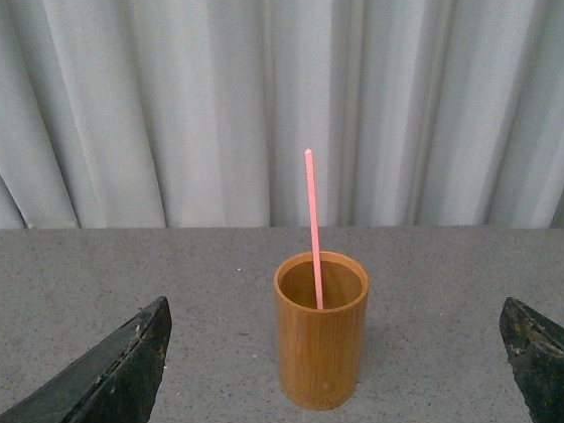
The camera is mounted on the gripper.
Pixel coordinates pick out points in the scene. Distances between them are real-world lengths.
Between point 444,388 and point 348,164, the distance is 0.369 m.
The vector from point 209,194 to point 543,42 has a length of 0.536 m.
As the crow flies, point 72,324 to point 349,254 is 0.382 m.
The distance from the camera to point 414,34 is 0.525 m.
From where the picture was taken, point 543,42 is about 0.552 m away.
Relative to the camera, point 349,254 sits at a depth of 0.603 m.
Point 72,324 is at a depth of 0.488 m.
Along the camera's viewing axis, point 444,388 is 0.398 m out.
